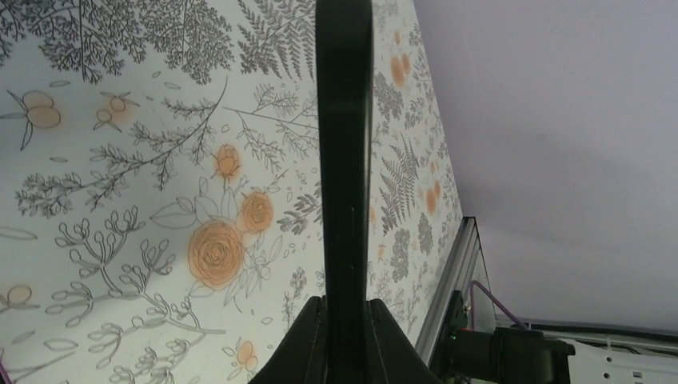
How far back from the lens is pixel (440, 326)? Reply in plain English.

From the viewpoint of this photo, pixel (440, 326) is 19.6 in away.

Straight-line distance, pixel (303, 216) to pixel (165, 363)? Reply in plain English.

In the real scene, pixel (303, 216) and pixel (165, 363) are separated by 5.3 in, point to point.

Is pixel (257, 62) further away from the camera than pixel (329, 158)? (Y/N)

Y.

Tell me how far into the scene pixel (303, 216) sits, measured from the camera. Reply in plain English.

From the look of it, pixel (303, 216) is 10.7 in from the camera.

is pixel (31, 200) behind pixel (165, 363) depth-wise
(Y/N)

N.

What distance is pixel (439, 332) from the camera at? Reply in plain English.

The distance between the lens and pixel (439, 332) is 19.2 in.

